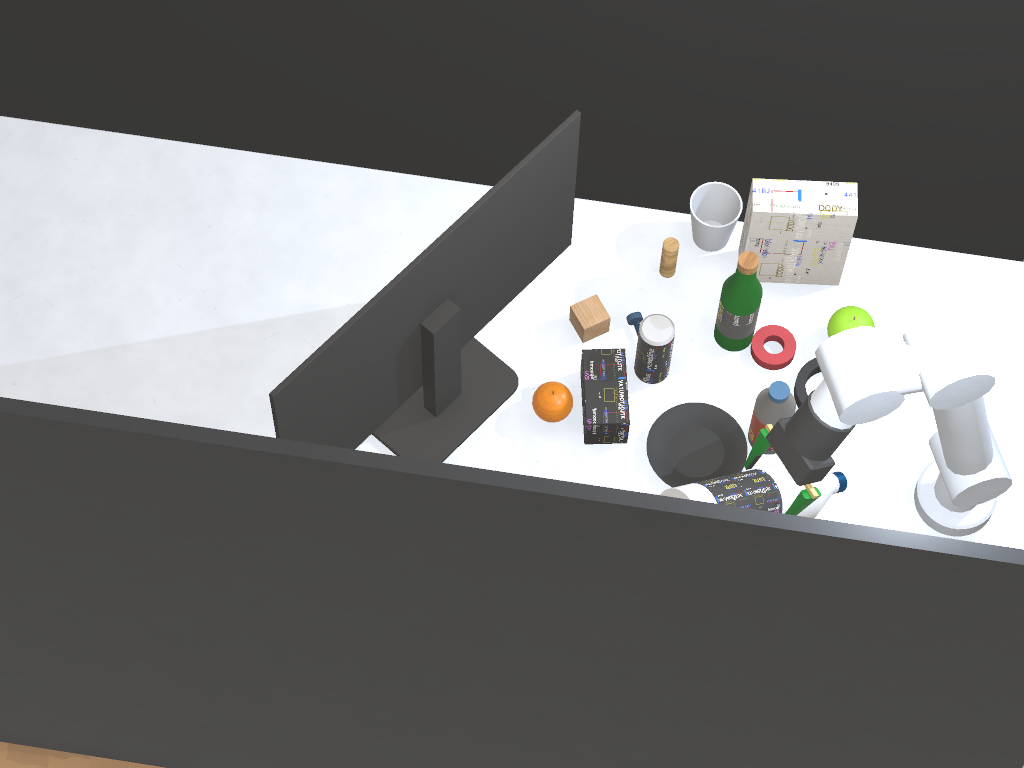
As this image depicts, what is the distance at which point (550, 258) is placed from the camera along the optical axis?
3703 mm

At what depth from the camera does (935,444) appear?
3522mm

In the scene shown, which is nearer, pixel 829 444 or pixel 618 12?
pixel 829 444

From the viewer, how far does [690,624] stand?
3.309 m

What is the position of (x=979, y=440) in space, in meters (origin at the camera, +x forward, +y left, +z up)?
(3.365, -0.635, -0.077)

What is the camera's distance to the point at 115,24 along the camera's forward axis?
413.8 centimetres

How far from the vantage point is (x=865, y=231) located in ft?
14.291

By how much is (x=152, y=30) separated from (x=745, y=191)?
105.1 centimetres

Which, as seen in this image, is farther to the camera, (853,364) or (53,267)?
(53,267)

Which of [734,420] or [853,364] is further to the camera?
[734,420]

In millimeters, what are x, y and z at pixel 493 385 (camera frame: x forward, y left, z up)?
(3707, 28, -2)

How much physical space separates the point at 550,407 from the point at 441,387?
0.545ft

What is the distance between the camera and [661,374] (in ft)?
12.127

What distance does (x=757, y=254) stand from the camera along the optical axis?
372.5cm

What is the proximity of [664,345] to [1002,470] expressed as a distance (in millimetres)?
516

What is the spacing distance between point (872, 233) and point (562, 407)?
95.1 cm

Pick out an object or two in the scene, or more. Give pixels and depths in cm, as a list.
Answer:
- monitor [433,321]: 344.9 cm

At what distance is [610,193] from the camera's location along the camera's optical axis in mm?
4376
